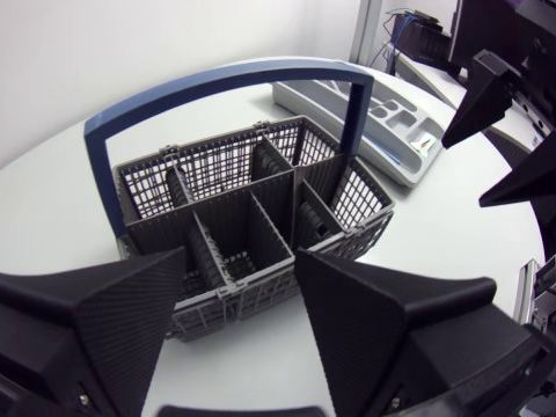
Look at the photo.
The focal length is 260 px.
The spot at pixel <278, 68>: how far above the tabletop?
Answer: Its height is 0.218 m.
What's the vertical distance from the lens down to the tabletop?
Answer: The camera is at 0.274 m.
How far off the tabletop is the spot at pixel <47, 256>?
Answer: It's 0.000 m up.
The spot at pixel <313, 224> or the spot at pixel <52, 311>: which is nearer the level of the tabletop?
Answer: The spot at pixel <313, 224> is lower.
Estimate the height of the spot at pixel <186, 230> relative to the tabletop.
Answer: It's 0.093 m up.
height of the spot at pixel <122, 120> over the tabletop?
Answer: Its height is 0.207 m.
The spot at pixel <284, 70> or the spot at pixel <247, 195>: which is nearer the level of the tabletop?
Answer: It's the spot at pixel <247, 195>.
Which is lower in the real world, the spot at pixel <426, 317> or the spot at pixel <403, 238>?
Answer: The spot at pixel <403, 238> is lower.
